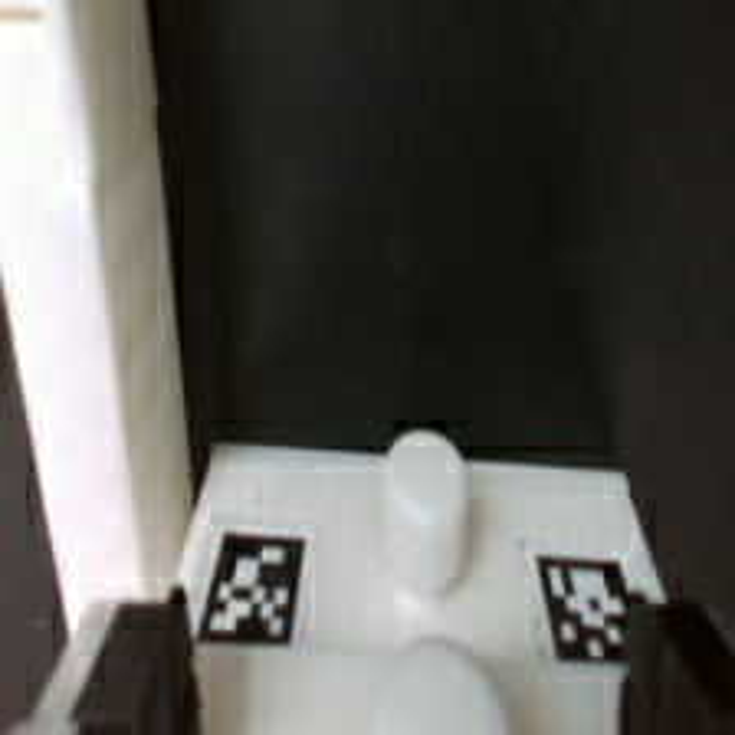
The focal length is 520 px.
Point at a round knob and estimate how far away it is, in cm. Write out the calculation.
Pixel: (428, 497)
Endpoints: (385, 511), (467, 511)
Size in pixels = 467 - 385 = 82 px
Actual size ≈ 1.8 cm
Depth = focal length * actual size / size in pixels = 520 * 1.8 / 82 = 11.4 cm
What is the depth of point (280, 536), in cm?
12.7
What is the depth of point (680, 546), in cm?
14.7
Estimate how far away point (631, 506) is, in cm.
13.5
